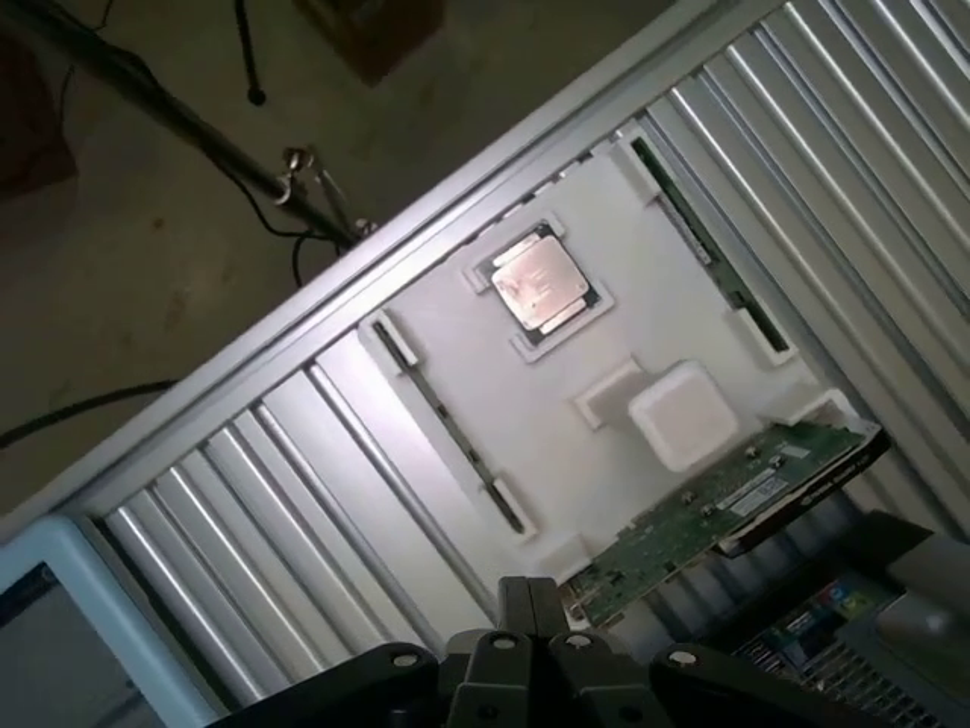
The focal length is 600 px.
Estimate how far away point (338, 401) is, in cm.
35.0
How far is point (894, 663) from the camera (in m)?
0.250
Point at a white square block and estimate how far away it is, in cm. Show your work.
Location: (682, 413)
Edges: (660, 381), (710, 453)
Size in pixels = √((710 - 660)² + (453 - 381)²) = 88 px
Real size ≈ 2.8 cm
Distance from the camera = focal length × real size / size in pixels = 600 × 2.8 / 88 = 19.1 cm
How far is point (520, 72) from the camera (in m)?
1.191
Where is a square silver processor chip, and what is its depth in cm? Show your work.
Location: (537, 279)
Edges: (515, 246), (565, 320)
Size in pixels = √((565 - 515)² + (320 - 246)²) = 89 px
Real size ≈ 4.8 cm
Distance from the camera = focal length × real size / size in pixels = 600 × 4.8 / 89 = 32.4 cm
